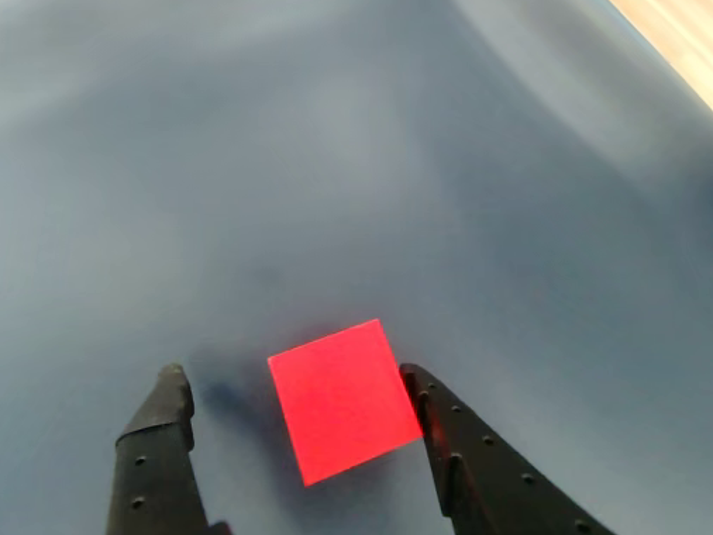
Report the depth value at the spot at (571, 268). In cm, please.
15.0
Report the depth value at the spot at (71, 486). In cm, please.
11.8
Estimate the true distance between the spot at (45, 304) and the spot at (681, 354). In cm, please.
25.6
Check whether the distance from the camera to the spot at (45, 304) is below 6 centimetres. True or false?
false
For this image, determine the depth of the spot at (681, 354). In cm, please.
14.4
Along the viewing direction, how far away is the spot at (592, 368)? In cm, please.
14.0
